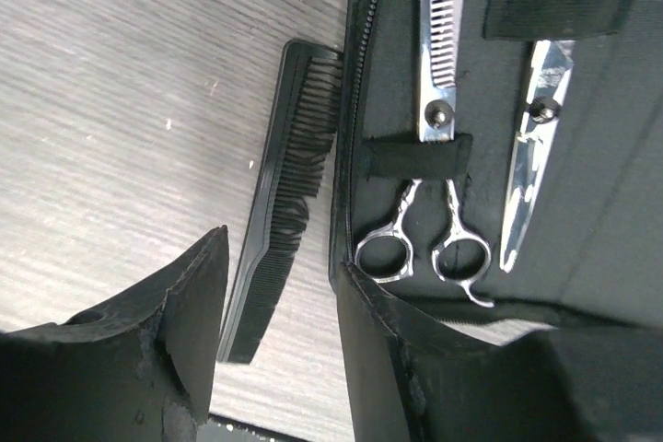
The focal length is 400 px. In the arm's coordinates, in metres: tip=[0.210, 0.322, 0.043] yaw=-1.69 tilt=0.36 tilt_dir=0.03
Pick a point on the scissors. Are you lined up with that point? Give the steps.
Scissors: at (430, 114)
Spot straight below the gripper: (284, 227)
Offset right in the image ≈ 0.050 m
Offset up in the image ≈ 0.054 m
Image right, in the arm's axes = (cos(yaw), sin(yaw)) = (cos(-1.69), sin(-1.69)) = (-0.119, -0.993)
Image up, in the arm's axes = (-sin(yaw), cos(yaw)) = (0.993, -0.119)
Move = offset right × image right + offset up × image up = 0.050 × (-0.119, -0.993) + 0.054 × (0.993, -0.119) = (0.048, -0.056) m
Target = tip + move = (0.210, 0.322) + (0.048, -0.056) = (0.258, 0.266) m
Distance to move = √(0.048² + (-0.056)²) = 0.074 m
Lined up (within 0.02 m)? 0.074 ≥ 0.02, so no
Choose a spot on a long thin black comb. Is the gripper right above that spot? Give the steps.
Long thin black comb: at (306, 106)
Spot straight below the gripper: (284, 227)
Offset right in the image ≈ 0.009 m
Offset up in the image ≈ 0.053 m
Image right, in the arm's axes = (cos(yaw), sin(yaw)) = (cos(-1.69), sin(-1.69)) = (-0.119, -0.993)
Image up, in the arm's axes = (-sin(yaw), cos(yaw)) = (0.993, -0.119)
Move = offset right × image right + offset up × image up = 0.009 × (-0.119, -0.993) + 0.053 × (0.993, -0.119) = (0.052, -0.015) m
Target = tip + move = (0.210, 0.322) + (0.052, -0.015) = (0.262, 0.307) m
Distance to move = √(0.052² + (-0.015)²) = 0.054 m
Lined up (within 0.02 m)? 0.054 ≥ 0.02, so no
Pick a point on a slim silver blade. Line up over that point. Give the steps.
Slim silver blade: at (550, 73)
Spot straight below the gripper: (284, 227)
Offset right in the image ≈ 0.087 m
Offset up in the image ≈ 0.068 m
Image right, in the arm's axes = (cos(yaw), sin(yaw)) = (cos(-1.69), sin(-1.69)) = (-0.119, -0.993)
Image up, in the arm's axes = (-sin(yaw), cos(yaw)) = (0.993, -0.119)
Move = offset right × image right + offset up × image up = 0.087 × (-0.119, -0.993) + 0.068 × (0.993, -0.119) = (0.057, -0.094) m
Target = tip + move = (0.210, 0.322) + (0.057, -0.094) = (0.267, 0.228) m
Distance to move = √(0.057² + (-0.094)²) = 0.110 m
Already lined up (within 0.02 m)? 0.110 ≥ 0.02, so no
